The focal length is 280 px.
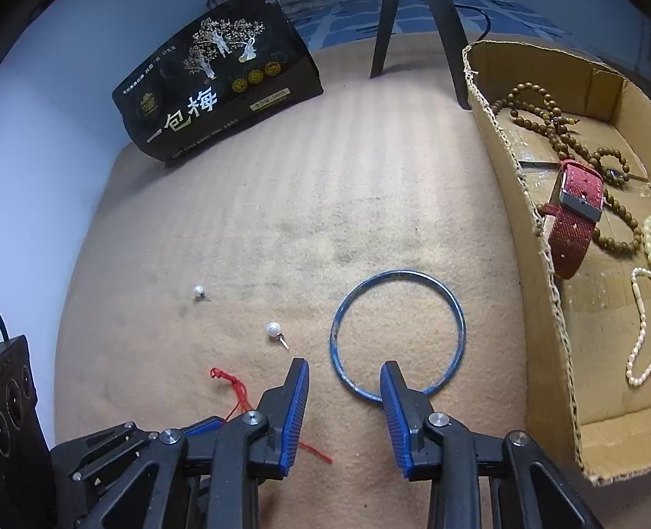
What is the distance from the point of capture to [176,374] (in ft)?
0.584

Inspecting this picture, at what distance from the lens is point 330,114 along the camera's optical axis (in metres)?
0.241

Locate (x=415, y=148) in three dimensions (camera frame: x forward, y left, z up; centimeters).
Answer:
(18.4, -6.5, 8.8)

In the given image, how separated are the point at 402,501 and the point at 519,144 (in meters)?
0.235

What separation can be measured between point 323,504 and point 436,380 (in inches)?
3.64

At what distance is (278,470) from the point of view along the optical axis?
0.057 meters

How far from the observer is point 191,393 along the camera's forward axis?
0.166 metres

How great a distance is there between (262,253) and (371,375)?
0.112 m

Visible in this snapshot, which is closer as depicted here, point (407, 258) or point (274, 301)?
point (407, 258)

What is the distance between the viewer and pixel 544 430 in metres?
0.064

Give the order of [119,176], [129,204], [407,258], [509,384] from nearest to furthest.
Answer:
[509,384] < [407,258] < [129,204] < [119,176]

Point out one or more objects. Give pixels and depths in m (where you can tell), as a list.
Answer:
- red strap (574,225)
- blue bangle (459,322)
- cardboard box (558,340): 0.055 m
- black bag (216,90): 0.247 m

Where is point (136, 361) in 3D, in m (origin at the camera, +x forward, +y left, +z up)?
(0.204, 0.182, -0.085)

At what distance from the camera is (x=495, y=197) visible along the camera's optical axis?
0.145 metres

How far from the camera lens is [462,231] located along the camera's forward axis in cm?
14.4

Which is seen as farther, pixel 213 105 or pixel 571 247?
pixel 213 105

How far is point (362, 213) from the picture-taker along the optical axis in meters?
0.175

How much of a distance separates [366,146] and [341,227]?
0.254 feet
